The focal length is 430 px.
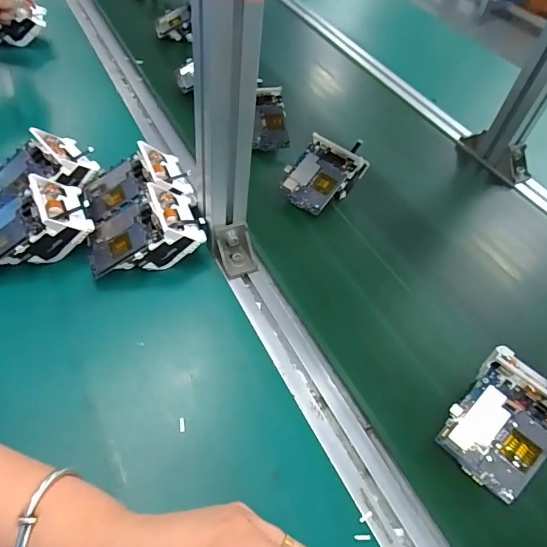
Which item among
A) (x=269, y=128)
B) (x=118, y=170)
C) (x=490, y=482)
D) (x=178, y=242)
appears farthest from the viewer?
(x=269, y=128)

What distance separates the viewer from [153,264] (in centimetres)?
43.4

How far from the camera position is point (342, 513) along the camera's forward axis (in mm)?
325

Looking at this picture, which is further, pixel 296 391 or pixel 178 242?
pixel 178 242

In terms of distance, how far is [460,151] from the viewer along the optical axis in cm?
65.5

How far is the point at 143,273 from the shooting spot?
17.72 inches

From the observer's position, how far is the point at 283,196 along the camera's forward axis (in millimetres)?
535

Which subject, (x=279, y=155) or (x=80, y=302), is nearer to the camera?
(x=80, y=302)

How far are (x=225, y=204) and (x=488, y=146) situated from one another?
424 mm

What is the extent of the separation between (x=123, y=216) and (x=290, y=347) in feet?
0.721

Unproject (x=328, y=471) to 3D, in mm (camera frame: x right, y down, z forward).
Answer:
(44, 158, 341)

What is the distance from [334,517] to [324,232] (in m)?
0.305

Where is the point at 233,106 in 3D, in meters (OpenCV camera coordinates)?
(-0.035, -0.145, 0.372)

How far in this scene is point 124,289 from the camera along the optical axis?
0.438 metres

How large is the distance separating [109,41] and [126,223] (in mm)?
532

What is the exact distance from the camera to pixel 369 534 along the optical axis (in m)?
0.318

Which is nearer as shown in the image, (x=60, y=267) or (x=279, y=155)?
(x=60, y=267)

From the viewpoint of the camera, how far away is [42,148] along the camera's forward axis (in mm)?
483

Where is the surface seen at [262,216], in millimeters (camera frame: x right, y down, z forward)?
(-14, -70, 529)

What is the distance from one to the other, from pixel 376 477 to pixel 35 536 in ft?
0.806

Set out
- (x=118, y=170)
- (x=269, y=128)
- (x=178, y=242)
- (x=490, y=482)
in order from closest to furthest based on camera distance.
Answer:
(x=490, y=482), (x=178, y=242), (x=118, y=170), (x=269, y=128)

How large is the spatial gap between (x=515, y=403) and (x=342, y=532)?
173mm

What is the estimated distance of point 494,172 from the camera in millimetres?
625
